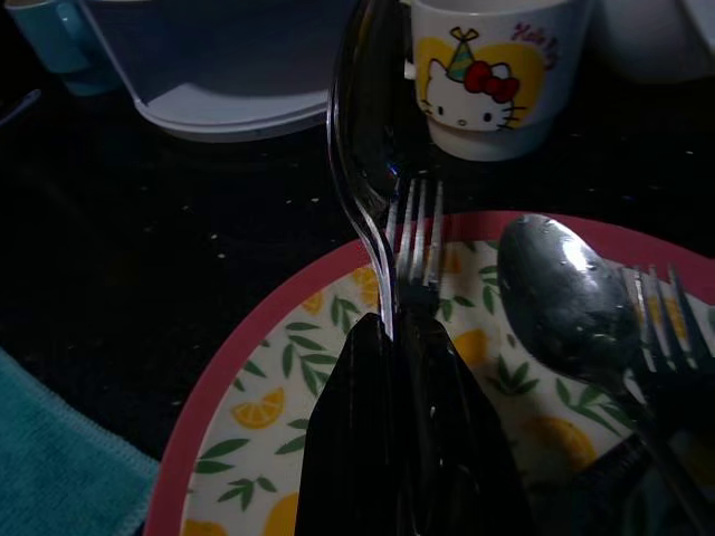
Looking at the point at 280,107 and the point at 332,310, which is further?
the point at 280,107

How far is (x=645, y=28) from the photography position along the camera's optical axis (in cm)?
22.4

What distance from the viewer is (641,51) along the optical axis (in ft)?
0.780

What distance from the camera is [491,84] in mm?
216

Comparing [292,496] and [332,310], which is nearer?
[292,496]

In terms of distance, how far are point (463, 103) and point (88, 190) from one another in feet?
0.826

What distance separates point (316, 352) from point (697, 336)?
0.128m

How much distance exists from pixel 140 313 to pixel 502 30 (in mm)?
211

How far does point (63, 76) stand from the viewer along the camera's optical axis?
0.382 metres

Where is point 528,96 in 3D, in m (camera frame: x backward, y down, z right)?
(-0.219, -0.078, 0.080)

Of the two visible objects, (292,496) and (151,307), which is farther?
(151,307)

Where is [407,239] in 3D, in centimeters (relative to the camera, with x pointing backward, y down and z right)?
(-17.9, -0.8, 1.7)

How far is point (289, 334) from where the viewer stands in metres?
0.174

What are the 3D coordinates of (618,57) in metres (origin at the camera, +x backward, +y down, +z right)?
(-0.247, -0.109, 0.139)

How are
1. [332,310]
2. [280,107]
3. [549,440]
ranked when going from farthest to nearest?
[280,107], [332,310], [549,440]

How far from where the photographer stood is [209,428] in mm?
152

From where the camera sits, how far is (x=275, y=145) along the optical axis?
30.4 cm

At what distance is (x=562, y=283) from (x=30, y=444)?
0.697 ft

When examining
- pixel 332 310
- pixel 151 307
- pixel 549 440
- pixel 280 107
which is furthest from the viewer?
pixel 280 107

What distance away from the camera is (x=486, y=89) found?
0.218m

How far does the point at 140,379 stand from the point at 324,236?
10.6 centimetres

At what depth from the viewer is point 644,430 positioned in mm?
133

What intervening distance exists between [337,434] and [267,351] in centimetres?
10.4
